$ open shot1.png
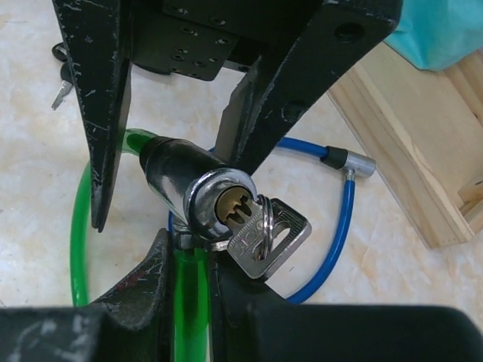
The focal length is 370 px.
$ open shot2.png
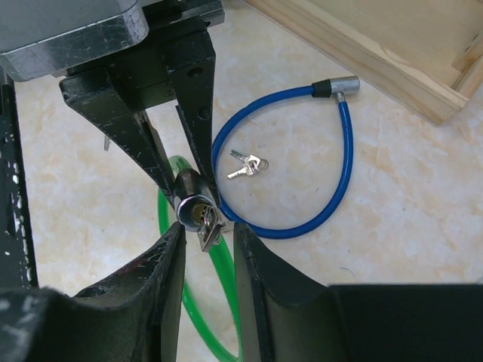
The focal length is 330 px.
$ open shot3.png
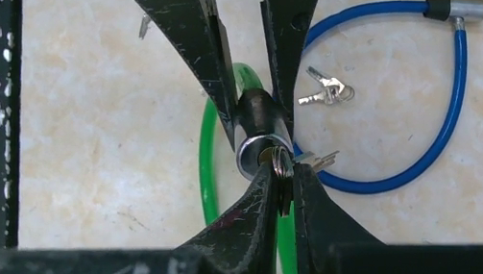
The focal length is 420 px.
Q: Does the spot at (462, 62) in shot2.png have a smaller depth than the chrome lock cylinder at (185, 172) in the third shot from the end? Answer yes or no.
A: No.
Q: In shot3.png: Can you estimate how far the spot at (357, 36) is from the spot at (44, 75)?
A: Roughly 305 mm.
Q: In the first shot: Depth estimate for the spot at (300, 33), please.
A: Roughly 102 mm.
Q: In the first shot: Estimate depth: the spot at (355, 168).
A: Roughly 436 mm.
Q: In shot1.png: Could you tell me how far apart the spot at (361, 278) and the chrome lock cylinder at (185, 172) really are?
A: Roughly 359 mm.
